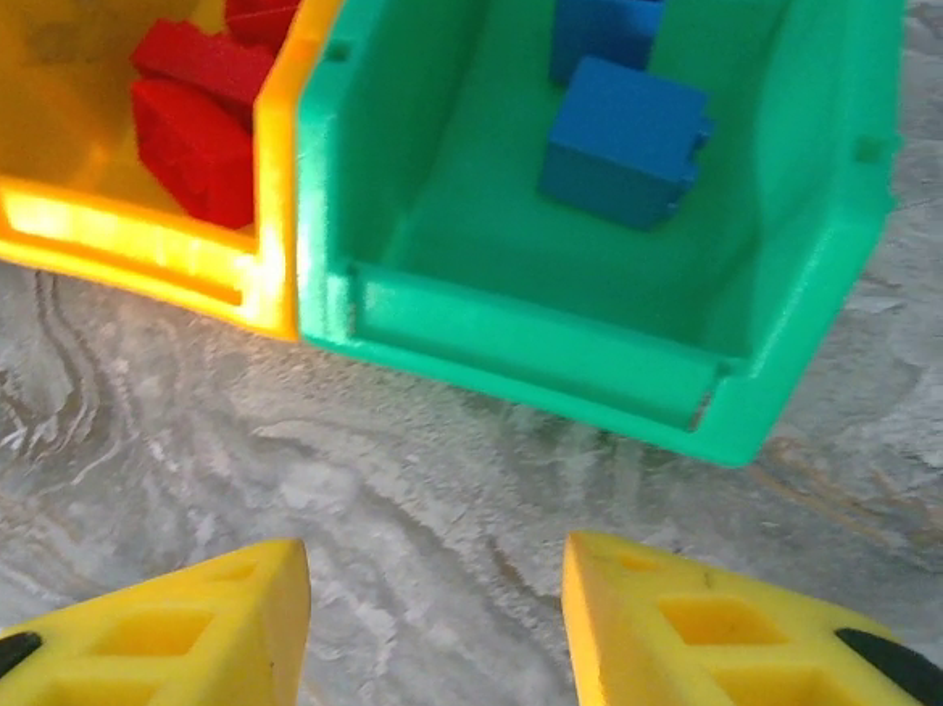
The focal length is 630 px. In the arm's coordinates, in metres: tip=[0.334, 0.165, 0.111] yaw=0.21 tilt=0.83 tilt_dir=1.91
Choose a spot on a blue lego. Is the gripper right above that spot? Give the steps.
Blue lego: pixel (629, 132)
Going straight down, the gripper lands at: (485, 571)
Error right in the picture ≈ 0.050 m
Error up in the picture ≈ 0.114 m
Picture right, in the arm's axes = (cos(yaw), sin(yaw)) = (cos(0.21), sin(0.21)) = (0.978, 0.208)
Picture up, in the arm's axes = (-sin(yaw), cos(yaw)) = (-0.208, 0.978)
Move = error right × picture right + error up × picture up = 0.050 × (0.978, 0.208) + 0.114 × (-0.208, 0.978) = (0.025, 0.122) m
Goal = tip + move = (0.334, 0.165) + (0.025, 0.122) = (0.359, 0.287) m
Length of the move = √(0.025² + 0.122²) = 0.125 m
Lined up (within 0.02 m)? 0.125 ≥ 0.02, so no
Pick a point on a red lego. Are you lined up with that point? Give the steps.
Red lego: pixel (192, 145)
Going straight down, the gripper lands at: (485, 571)
Error right in the picture ≈ -0.080 m
Error up in the picture ≈ 0.123 m
Picture right, in the arm's axes = (cos(yaw), sin(yaw)) = (cos(0.21), sin(0.21)) = (0.978, 0.208)
Picture up, in the arm's axes = (-sin(yaw), cos(yaw)) = (-0.208, 0.978)
Move = error right × picture right + error up × picture up = -0.080 × (0.978, 0.208) + 0.123 × (-0.208, 0.978) = (-0.104, 0.104) m
Goal = tip + move = (0.334, 0.165) + (-0.104, 0.104) = (0.230, 0.269) m
Length of the move = √((-0.104)² + 0.104²) = 0.147 m
Lined up (within 0.02 m)? 0.147 ≥ 0.02, so no
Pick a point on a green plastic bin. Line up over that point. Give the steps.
Green plastic bin: pixel (429, 29)
Going straight down, the gripper lands at: (485, 571)
Error right in the picture ≈ -0.004 m
Error up in the picture ≈ 0.145 m
Picture right, in the arm's axes = (cos(yaw), sin(yaw)) = (cos(0.21), sin(0.21)) = (0.978, 0.208)
Picture up, in the arm's axes = (-sin(yaw), cos(yaw)) = (-0.208, 0.978)
Move = error right × picture right + error up × picture up = -0.004 × (0.978, 0.208) + 0.145 × (-0.208, 0.978) = (-0.034, 0.141) m
Goal = tip + move = (0.334, 0.165) + (-0.034, 0.141) = (0.300, 0.306) m
Length of the move = √((-0.034)² + 0.141²) = 0.145 m
Lined up before moving (within 0.02 m)? 0.145 ≥ 0.02, so no
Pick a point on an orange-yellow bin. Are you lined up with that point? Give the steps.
Orange-yellow bin: pixel (28, 28)
Going straight down, the gripper lands at: (485, 571)
Error right in the picture ≈ -0.128 m
Error up in the picture ≈ 0.159 m
Picture right, in the arm's axes = (cos(yaw), sin(yaw)) = (cos(0.21), sin(0.21)) = (0.978, 0.208)
Picture up, in the arm's axes = (-sin(yaw), cos(yaw)) = (-0.208, 0.978)
Move = error right × picture right + error up × picture up = -0.128 × (0.978, 0.208) + 0.159 × (-0.208, 0.978) = (-0.158, 0.129) m
Goal = tip + move = (0.334, 0.165) + (-0.158, 0.129) = (0.176, 0.294) m
Length of the move = √((-0.158)² + 0.129²) = 0.204 m
Lined up (within 0.02 m)? 0.204 ≥ 0.02, so no
